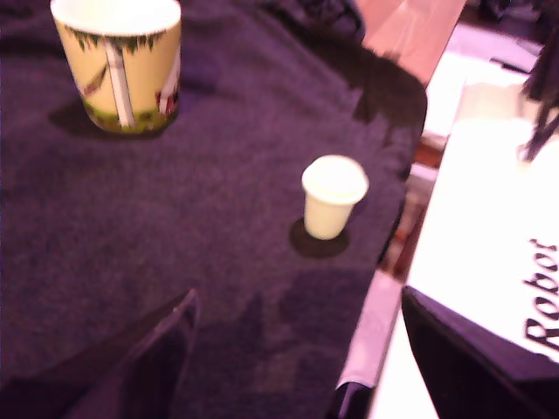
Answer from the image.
### I'd like to know the distance between the point at (x=327, y=29) and the point at (x=51, y=360). Give it in inches. Roughly is fine. Leave out the unit.
14

### Tell me the distance between the camera and the point at (x=333, y=259). Give it in inches. Roughly is fine. Leave out the unit.
9

### i need the depth for the point at (x=210, y=179)
Give it in inches. Roughly is fine. Leave out the unit.
11

### Does the point at (x=207, y=334) sit beyond the 10 in mark from the camera?
no

### Farther one, the point at (x=51, y=360) or the point at (x=189, y=324)?
point at (x=51, y=360)

### What's the distance between the point at (x=189, y=324) and the point at (x=207, y=334) (inches)? Roughly is fine. Leave out the unit.
3

### Compute the norm of the vector from the point at (x=210, y=179) to the point at (x=333, y=259). Give it in inches. Roughly is fine. Leave out the unit.
4

